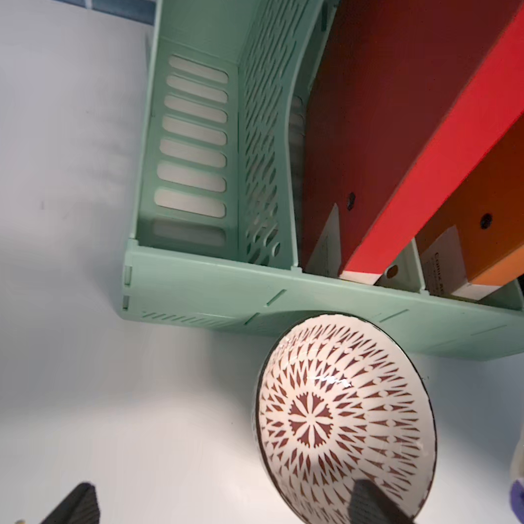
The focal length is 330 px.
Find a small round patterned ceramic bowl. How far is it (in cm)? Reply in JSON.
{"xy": [345, 426], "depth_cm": 22.7}
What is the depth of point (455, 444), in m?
0.27
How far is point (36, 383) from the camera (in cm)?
19.3
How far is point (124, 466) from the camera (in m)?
0.19
